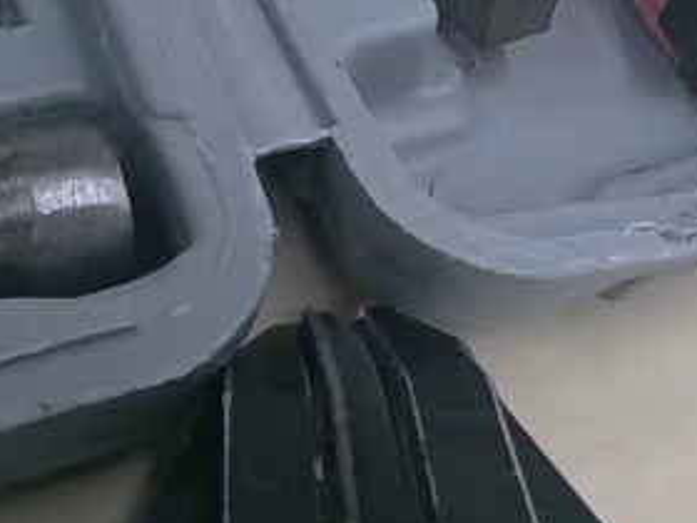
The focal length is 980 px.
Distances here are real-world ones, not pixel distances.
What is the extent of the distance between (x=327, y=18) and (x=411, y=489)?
0.053m

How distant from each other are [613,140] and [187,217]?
0.177ft

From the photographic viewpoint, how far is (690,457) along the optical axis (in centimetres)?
10.1

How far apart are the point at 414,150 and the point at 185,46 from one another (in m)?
0.027

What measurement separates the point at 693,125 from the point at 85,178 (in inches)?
2.80

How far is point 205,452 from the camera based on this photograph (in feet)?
0.248

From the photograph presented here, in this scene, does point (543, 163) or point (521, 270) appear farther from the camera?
point (543, 163)

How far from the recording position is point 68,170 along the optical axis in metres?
0.085

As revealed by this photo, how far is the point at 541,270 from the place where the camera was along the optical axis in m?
0.087

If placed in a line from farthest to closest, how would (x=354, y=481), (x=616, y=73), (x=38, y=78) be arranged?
1. (x=616, y=73)
2. (x=38, y=78)
3. (x=354, y=481)

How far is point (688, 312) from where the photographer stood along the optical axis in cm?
10.9

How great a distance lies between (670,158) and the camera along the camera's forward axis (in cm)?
11.3

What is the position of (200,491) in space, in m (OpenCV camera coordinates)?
(-0.011, 0.017, 0.072)

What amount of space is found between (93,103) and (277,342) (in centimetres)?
3.2

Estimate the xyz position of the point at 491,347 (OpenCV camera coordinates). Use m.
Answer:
(0.014, 0.009, 0.102)

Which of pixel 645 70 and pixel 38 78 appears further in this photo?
pixel 645 70

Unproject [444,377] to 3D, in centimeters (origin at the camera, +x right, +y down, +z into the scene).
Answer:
(0.8, 0.9, 8.2)

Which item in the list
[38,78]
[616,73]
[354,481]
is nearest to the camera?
[354,481]

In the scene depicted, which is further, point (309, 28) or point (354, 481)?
point (309, 28)

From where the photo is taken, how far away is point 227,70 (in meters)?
0.093

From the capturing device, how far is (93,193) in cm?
8.4

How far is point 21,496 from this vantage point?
0.283 ft
